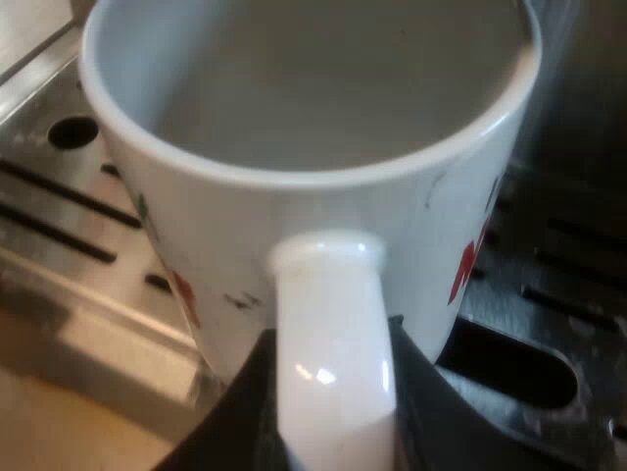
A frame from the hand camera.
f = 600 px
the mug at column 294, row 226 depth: 95 mm
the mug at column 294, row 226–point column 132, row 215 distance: 125 mm
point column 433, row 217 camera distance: 104 mm
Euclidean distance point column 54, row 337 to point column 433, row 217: 131 mm
